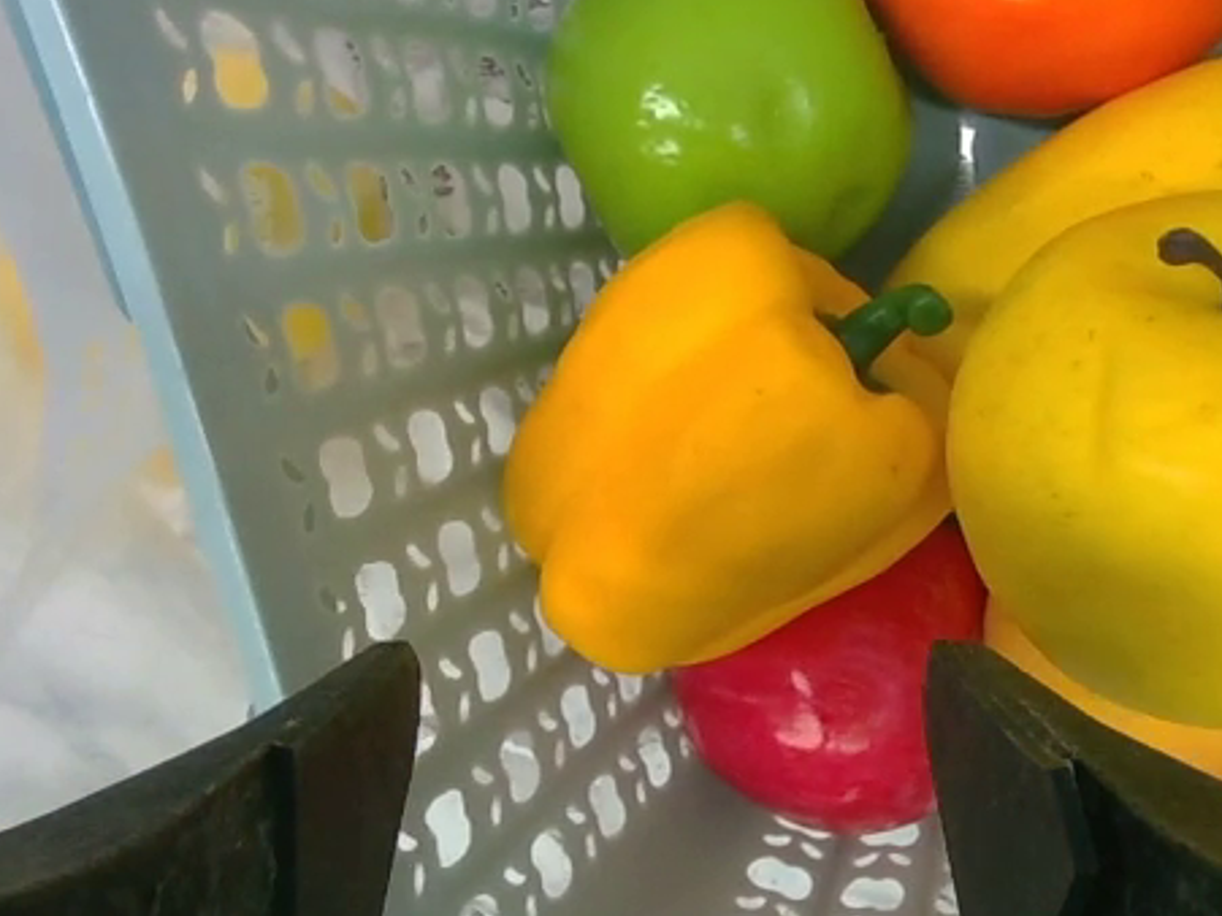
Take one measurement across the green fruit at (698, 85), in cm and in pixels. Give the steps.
Actual size: about 7.4 cm
Edges: (548, 83), (906, 88)
Size in the image = sqrt((906 - 548)^2 + (88 - 83)^2) = 358 px
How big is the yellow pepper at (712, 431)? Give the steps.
Actual size: about 6.9 cm
Edges: (623, 269), (809, 606)
Size in the image = sqrt((809 - 623)^2 + (606 - 269)^2) = 385 px
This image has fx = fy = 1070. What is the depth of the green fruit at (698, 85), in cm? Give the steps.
Depth = focal length * actual size / size in the image = 1070 * 7.4 / 358 = 22.1 cm
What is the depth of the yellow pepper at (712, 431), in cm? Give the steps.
Depth = focal length * actual size / size in the image = 1070 * 6.9 / 385 = 19.2 cm
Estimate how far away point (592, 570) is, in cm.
19.0
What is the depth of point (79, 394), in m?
0.39
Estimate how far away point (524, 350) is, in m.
0.23
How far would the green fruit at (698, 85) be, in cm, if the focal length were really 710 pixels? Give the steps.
Depth = focal length * actual size / size in the image = 710 * 7.4 / 358 = 14.7 cm
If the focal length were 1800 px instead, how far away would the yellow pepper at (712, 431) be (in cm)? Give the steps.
Depth = focal length * actual size / size in the image = 1800 * 6.9 / 385 = 32.3 cm
